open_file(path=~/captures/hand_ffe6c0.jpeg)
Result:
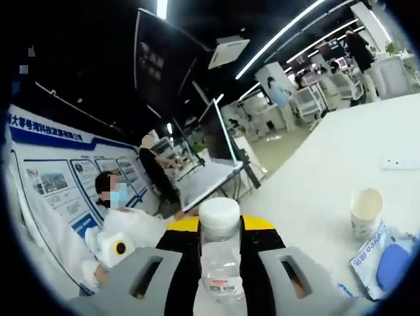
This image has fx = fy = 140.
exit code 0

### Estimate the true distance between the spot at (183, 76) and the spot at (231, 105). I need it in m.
Just about 4.80 meters.

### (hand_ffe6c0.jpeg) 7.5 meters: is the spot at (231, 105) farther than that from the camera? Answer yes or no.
no

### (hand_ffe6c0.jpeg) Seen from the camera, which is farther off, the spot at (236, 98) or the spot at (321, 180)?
The spot at (236, 98) is deeper.

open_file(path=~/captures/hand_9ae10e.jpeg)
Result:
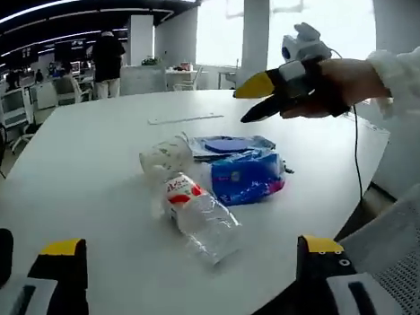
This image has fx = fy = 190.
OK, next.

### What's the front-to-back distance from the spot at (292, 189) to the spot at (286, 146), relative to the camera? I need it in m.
Around 0.18 meters deeper.

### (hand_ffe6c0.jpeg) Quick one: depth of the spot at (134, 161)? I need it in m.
It's about 4.24 meters away.

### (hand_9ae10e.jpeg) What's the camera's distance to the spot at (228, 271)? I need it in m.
About 0.19 meters from the camera.

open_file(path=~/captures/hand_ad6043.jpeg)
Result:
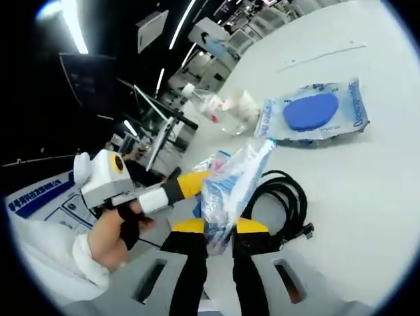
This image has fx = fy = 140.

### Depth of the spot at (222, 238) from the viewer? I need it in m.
Somewhere near 0.09 meters.

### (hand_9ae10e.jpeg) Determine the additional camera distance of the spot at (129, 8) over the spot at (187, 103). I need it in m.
I'd say 2.87 meters.

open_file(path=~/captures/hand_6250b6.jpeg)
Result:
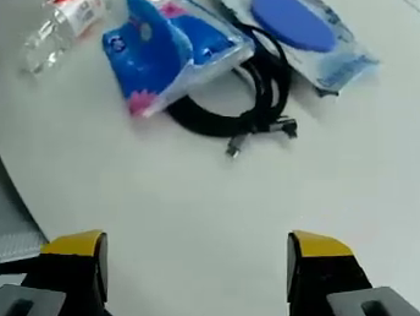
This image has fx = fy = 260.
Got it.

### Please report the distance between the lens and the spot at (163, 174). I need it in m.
About 0.20 meters from the camera.

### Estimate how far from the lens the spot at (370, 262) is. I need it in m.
0.17 meters from the camera.

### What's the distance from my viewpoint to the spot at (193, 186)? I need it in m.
The camera is 0.19 meters from the spot at (193, 186).

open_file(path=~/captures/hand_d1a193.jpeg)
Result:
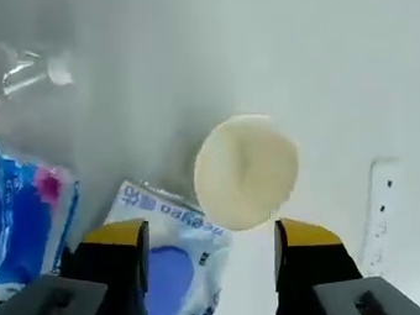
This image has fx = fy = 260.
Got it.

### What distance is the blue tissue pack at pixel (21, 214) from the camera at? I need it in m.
Close to 0.18 meters.

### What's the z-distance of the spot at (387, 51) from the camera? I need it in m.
Depth: 0.28 meters.

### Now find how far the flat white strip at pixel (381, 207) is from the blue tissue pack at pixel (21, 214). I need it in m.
Roughly 0.39 meters in a straight line.

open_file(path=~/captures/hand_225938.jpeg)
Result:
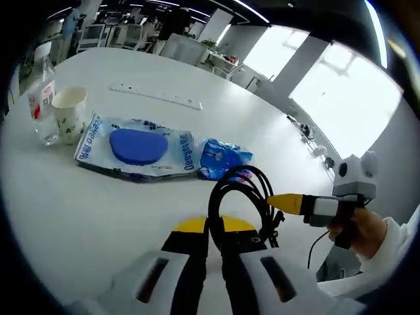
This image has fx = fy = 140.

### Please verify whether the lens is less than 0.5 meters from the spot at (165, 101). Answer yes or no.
yes

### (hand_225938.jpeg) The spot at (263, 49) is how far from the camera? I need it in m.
Looks like 2.85 meters.

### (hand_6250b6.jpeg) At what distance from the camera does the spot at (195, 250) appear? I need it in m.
That's 0.18 meters.

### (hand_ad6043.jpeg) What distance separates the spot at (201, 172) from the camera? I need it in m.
Roughly 0.18 meters from the viewpoint.

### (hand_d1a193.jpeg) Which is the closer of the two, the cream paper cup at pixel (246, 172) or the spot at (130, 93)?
The cream paper cup at pixel (246, 172), I think.

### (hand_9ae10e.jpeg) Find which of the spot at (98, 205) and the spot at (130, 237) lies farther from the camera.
The spot at (98, 205) is the more distant one.

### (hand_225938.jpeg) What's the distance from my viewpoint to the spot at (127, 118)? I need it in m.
Maybe 0.23 meters.

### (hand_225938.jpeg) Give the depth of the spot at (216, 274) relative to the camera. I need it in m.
0.14 meters from the camera.

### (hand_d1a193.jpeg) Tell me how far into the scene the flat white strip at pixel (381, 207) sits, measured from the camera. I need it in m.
Approximately 0.28 meters.

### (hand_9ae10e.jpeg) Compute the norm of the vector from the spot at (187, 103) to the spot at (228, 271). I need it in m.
roughly 0.82 meters

